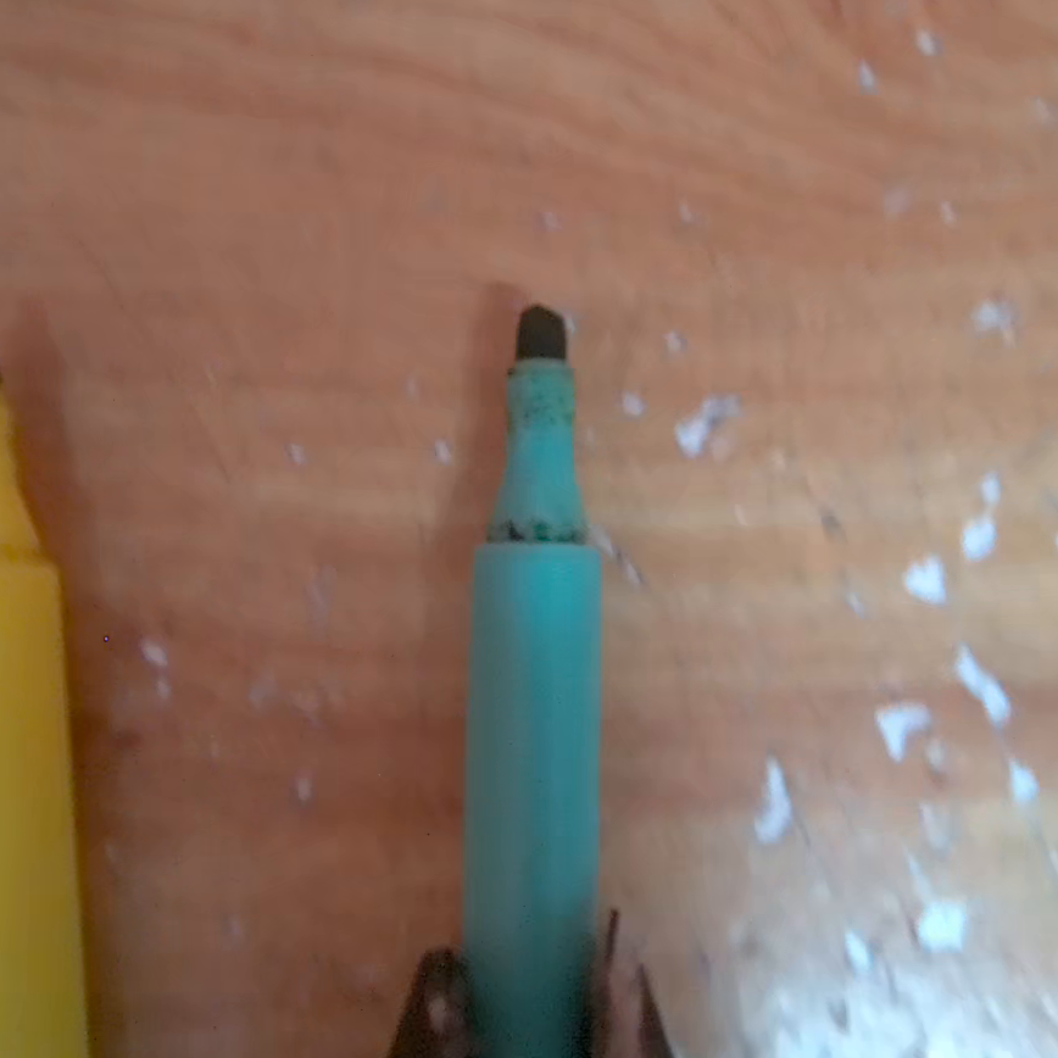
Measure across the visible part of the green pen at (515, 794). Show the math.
Real span ≈ 1.4 cm
Endpoints: (466, 794), (597, 796)
Apparent span = sqrt((597 - 466)^2 + (796 - 794)^2) = 131 px
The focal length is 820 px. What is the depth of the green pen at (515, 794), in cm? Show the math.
Depth = focal length * real span / apparent span = 820 * 1.4 / 131 = 8.8 cm
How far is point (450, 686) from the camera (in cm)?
10.1
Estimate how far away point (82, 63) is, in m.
0.105
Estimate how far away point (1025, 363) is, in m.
0.103
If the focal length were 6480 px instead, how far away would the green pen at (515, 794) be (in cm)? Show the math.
Depth = focal length * real span / apparent span = 6480 * 1.4 / 131 = 69.3 cm
